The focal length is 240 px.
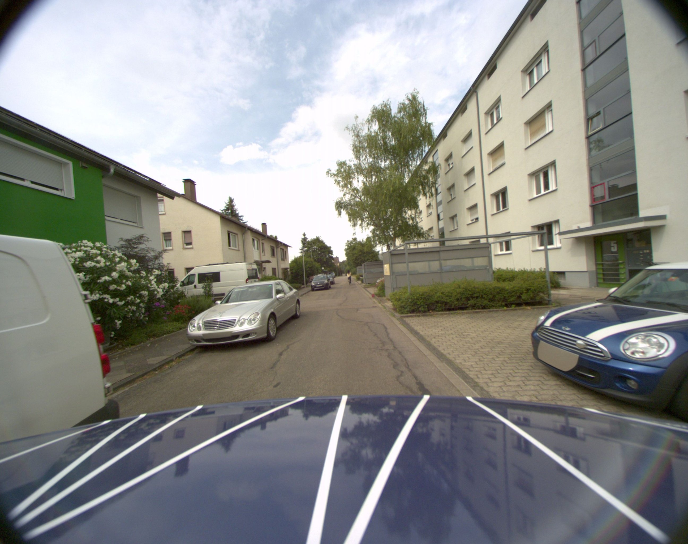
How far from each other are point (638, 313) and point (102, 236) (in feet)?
44.0

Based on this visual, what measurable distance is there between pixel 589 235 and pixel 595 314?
343 inches

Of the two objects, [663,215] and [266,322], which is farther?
[663,215]

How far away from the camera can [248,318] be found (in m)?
5.40

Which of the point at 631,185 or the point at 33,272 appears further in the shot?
the point at 631,185

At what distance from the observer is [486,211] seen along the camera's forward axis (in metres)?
17.0

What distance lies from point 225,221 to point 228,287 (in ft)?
21.1

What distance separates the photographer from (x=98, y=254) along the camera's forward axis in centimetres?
565

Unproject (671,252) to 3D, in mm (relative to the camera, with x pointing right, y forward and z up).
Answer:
(10155, 7528, 702)

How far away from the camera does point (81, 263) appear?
16.7 feet

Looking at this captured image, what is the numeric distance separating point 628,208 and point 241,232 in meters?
24.1

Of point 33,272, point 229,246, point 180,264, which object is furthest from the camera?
point 229,246

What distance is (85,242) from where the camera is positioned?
7.90m

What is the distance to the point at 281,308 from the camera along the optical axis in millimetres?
6848

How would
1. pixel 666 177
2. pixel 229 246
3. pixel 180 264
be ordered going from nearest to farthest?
pixel 666 177
pixel 180 264
pixel 229 246

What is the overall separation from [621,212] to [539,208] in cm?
288

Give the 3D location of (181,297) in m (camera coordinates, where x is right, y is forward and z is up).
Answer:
(-7.16, 10.57, -1.00)

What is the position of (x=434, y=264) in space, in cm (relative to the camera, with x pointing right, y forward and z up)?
(390, 1061, 43)

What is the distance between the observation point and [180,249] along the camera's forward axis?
59.0ft

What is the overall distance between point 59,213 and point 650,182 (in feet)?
60.8

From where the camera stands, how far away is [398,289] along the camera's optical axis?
1060 cm

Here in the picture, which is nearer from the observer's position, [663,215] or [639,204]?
[663,215]

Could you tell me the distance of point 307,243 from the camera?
2599 inches
